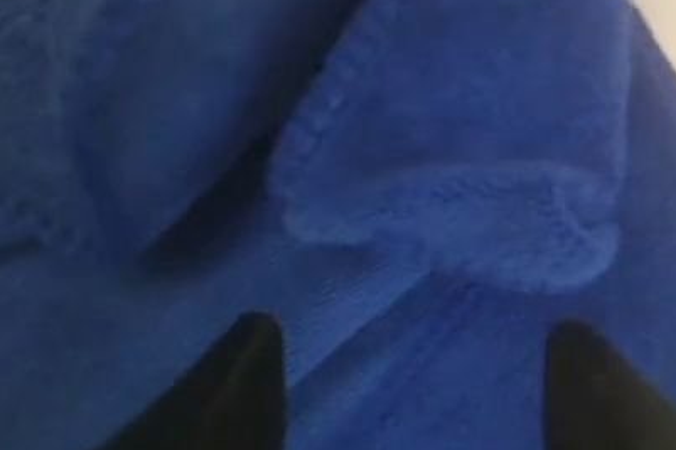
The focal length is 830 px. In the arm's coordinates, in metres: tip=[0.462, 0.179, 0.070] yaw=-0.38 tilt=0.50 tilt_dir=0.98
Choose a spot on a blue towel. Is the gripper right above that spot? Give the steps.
Blue towel: pixel (305, 58)
Going straight down, the gripper lands at: (375, 349)
Error right in the image ≈ -0.017 m
Error up in the image ≈ 0.058 m
Image right, in the arm's axes = (cos(yaw), sin(yaw)) = (cos(-0.38), sin(-0.38)) = (0.929, -0.371)
Image up, in the arm's axes = (-sin(yaw), cos(yaw)) = (0.371, 0.929)
Move = error right · image right + error up · image up = -0.017 · (0.929, -0.371) + 0.058 · (0.371, 0.929) = (0.006, 0.060) m
Target = tip + move = (0.462, 0.179) + (0.006, 0.060) = (0.468, 0.239) m
Length of the move = √(0.006² + 0.060²) = 0.060 m
Lined up (within 0.02 m)? 0.060 ≥ 0.02, so no
